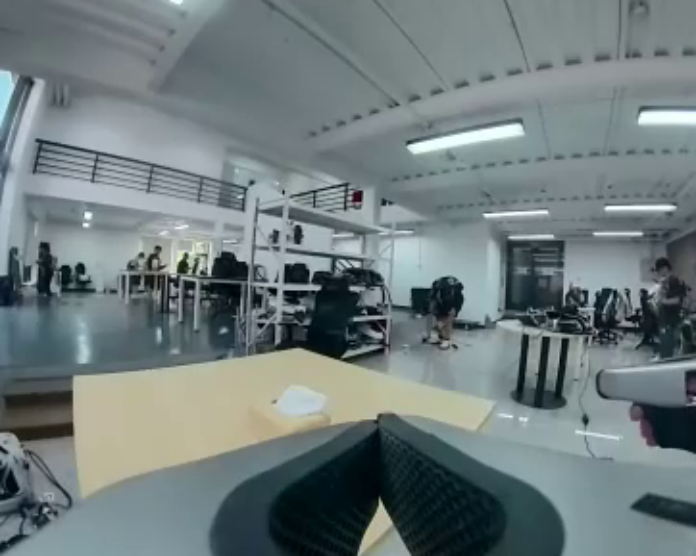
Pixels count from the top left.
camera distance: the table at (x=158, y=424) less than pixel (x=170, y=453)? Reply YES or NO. NO.
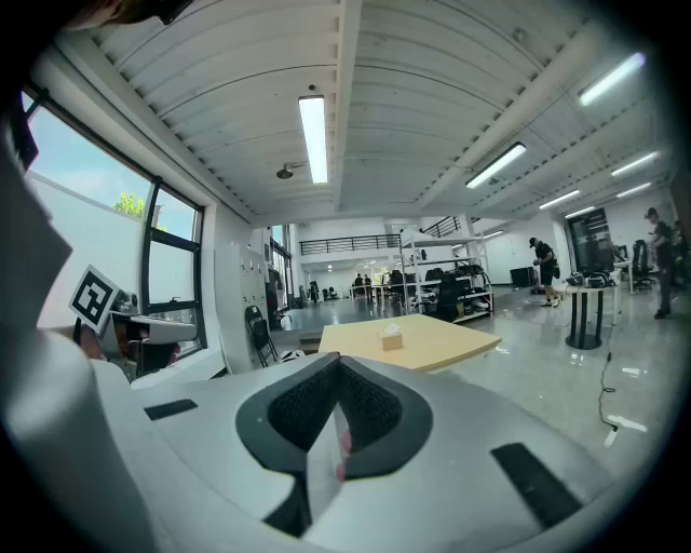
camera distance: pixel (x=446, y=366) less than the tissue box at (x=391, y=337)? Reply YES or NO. YES.
